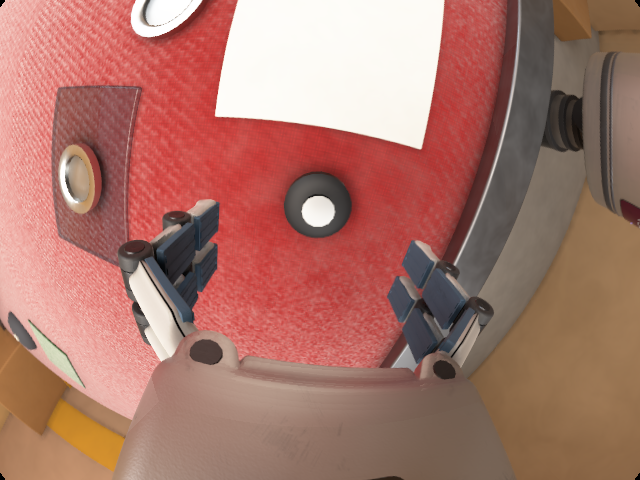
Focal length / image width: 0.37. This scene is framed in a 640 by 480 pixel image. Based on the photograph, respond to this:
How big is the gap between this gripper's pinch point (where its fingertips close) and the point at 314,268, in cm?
14.5

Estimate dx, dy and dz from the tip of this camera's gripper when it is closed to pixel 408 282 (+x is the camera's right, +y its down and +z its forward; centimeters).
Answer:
(6.4, 1.9, 0.1)

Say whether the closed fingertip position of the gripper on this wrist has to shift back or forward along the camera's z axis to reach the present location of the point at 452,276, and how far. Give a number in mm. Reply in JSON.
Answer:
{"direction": "back", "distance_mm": 35}

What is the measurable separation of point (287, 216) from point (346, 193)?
0.212 ft

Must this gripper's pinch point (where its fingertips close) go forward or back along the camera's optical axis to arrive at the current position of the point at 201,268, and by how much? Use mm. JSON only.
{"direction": "back", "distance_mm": 30}

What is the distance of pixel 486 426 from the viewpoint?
0.04 metres

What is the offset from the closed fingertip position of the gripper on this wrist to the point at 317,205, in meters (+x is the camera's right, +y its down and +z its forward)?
(0.003, -0.042, 0.079)

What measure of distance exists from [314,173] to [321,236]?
6.7 centimetres

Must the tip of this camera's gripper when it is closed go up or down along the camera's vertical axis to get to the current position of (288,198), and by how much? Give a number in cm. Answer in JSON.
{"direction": "up", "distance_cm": 5.1}

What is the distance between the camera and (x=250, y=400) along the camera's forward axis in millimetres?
37

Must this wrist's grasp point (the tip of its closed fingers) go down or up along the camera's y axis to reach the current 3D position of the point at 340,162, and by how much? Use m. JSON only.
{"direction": "up", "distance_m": 0.089}

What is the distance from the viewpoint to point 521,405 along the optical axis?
3.734ft

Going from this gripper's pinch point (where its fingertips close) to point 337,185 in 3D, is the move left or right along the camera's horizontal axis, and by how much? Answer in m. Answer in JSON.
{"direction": "right", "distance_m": 0.022}

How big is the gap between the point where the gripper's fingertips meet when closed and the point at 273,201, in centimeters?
12.4

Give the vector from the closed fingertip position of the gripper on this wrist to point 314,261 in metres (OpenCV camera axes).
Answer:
(-0.002, 0.017, 0.138)

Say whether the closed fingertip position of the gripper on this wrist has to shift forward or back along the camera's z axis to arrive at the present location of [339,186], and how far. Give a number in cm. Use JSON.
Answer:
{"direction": "forward", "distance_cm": 8.1}

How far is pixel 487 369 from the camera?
1.69 metres

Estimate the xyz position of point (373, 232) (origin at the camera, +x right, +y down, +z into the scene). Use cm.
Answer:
(6.2, -0.9, 27.3)

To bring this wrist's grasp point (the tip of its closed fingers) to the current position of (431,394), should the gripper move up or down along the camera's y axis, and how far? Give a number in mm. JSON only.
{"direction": "down", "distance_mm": 27}

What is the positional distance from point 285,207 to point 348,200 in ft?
0.21
